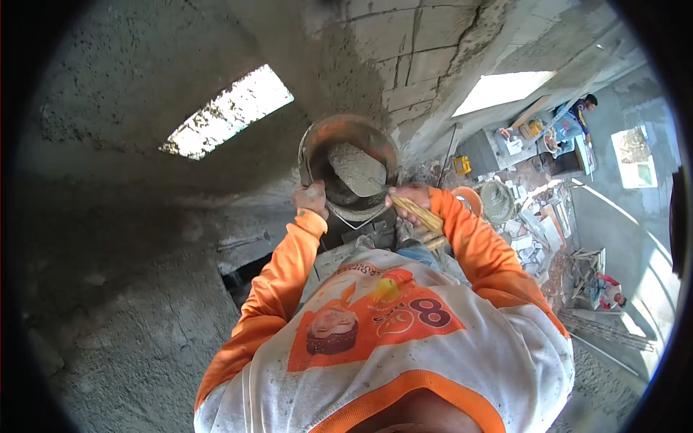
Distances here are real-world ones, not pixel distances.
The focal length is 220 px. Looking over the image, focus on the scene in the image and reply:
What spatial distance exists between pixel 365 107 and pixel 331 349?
0.833 meters

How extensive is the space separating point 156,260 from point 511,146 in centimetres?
283.5

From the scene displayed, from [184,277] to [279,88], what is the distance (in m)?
0.882

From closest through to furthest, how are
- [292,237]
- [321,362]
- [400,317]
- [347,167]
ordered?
1. [321,362]
2. [400,317]
3. [292,237]
4. [347,167]

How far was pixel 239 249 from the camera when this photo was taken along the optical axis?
132.4cm

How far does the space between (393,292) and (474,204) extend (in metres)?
1.051

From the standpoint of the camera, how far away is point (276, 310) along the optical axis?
331 mm

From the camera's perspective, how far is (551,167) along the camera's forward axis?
8.039ft

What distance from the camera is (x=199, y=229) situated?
1022mm

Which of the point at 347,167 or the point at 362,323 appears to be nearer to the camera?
the point at 362,323

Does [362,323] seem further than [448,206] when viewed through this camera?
No

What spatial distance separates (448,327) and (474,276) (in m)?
0.213

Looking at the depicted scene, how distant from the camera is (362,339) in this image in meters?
0.194

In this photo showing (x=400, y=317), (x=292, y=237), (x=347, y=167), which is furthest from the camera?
(x=347, y=167)

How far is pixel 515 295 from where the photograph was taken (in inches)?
8.46

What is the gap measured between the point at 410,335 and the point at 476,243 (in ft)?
0.824

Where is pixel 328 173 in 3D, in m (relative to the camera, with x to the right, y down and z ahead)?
(-0.060, -0.138, 0.621)

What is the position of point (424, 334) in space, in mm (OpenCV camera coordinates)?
(70, 104, 178)

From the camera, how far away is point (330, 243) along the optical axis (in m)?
3.287

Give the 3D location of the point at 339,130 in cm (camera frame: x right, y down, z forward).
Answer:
(-2.5, -23.0, 52.0)

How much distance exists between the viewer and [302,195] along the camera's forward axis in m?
0.410

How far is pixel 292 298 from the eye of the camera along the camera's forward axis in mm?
364
